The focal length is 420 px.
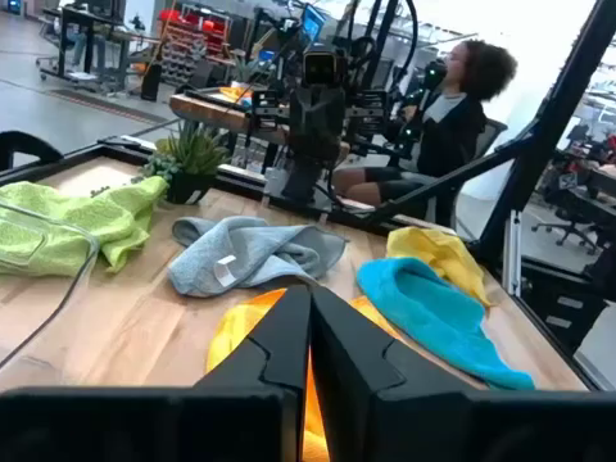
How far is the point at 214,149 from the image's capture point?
2.044 feet

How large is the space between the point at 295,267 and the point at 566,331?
2.044 feet

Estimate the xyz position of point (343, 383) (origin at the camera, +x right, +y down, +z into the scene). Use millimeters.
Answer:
(6, 27, 73)

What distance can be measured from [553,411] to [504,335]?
58.0cm

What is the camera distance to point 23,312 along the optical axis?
1.079 ft

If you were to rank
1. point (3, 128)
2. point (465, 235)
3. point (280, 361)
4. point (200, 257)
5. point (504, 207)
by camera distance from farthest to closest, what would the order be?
point (3, 128) > point (465, 235) > point (504, 207) > point (200, 257) > point (280, 361)

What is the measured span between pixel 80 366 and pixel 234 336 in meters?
0.124

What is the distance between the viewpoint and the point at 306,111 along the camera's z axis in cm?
66.7

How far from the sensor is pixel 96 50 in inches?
192.87

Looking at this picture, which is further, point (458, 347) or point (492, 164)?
point (492, 164)

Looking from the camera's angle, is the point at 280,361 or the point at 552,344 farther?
the point at 552,344

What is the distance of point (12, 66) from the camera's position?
5003 mm

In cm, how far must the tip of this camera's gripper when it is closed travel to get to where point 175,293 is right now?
34.5

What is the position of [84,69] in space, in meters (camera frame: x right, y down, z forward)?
(-2.784, -2.002, 4.960)

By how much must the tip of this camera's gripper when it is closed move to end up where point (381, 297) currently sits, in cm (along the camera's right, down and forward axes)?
(8.6, 6.0, 39.7)

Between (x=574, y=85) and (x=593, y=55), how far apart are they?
0.149ft

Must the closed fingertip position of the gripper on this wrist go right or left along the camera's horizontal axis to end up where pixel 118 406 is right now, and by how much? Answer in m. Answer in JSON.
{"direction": "left", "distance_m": 0.018}

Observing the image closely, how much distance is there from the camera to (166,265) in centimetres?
46.4

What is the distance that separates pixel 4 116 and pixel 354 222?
13.238 feet

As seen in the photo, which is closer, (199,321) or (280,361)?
(280,361)

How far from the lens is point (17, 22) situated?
192.35 inches

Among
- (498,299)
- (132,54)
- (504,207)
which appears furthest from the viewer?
(132,54)

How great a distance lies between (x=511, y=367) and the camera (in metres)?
0.488

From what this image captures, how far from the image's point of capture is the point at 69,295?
0.353m

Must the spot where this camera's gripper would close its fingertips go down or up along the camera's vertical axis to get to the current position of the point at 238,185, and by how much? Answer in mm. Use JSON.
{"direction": "up", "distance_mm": 103}

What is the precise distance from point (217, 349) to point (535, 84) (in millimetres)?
4899

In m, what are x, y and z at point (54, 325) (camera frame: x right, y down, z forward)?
(-0.209, 0.078, 0.326)
